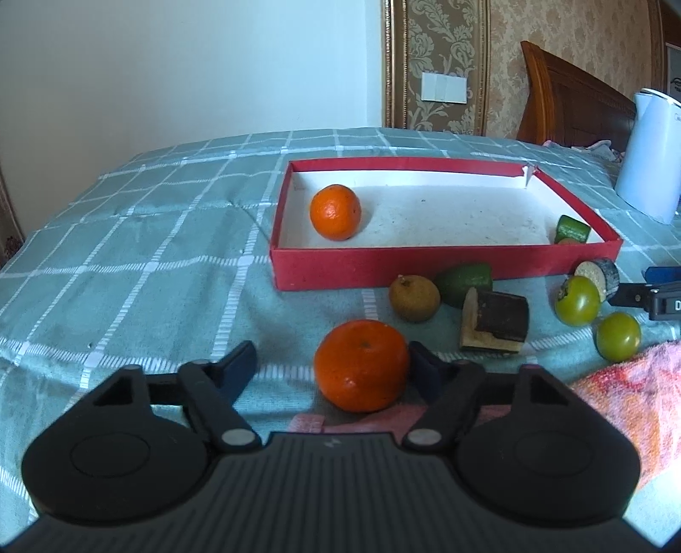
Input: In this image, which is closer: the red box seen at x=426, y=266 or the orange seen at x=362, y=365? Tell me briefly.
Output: The orange is nearer the lens.
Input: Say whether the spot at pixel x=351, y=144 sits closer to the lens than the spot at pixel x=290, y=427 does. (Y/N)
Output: N
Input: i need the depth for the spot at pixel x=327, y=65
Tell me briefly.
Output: That's 76.9 cm.
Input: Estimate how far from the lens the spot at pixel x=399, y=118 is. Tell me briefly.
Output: 83.0 cm, roughly.
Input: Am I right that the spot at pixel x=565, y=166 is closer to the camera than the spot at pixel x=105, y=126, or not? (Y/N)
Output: Y
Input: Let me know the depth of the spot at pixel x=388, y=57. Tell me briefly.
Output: 71.3 cm or so.
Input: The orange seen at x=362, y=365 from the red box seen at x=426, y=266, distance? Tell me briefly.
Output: It's about 9.6 cm.
